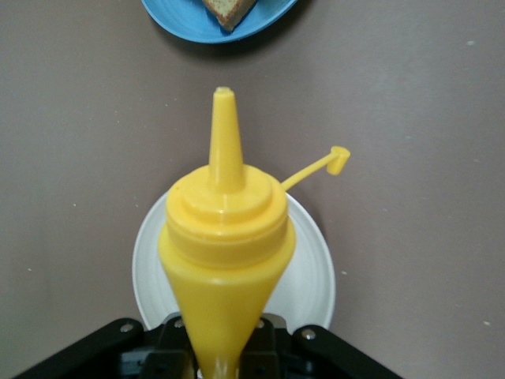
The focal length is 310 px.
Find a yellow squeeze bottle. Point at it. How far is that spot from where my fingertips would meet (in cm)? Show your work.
Where the fingertips would meet: pixel (234, 301), depth ~ 16.4 cm
Yellow squeeze bottle: pixel (226, 241), depth ~ 8.8 cm
Ahead = object depth - fingertip depth = 8.8 - 16.4 = -7.6 cm
Right of the fingertips ~ 0.3 cm
Down from the fingertips ~ -4.5 cm
Total distance = sqrt(ahead**2 + right**2 + down**2) = sqrt((-7.6)**2 + 0.3**2 + (-4.5)**2) = 8.8 cm
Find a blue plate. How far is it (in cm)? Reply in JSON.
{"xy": [186, 19], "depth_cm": 32.4}
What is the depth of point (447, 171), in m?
0.26
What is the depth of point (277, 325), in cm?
13.1
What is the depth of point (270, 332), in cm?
11.4
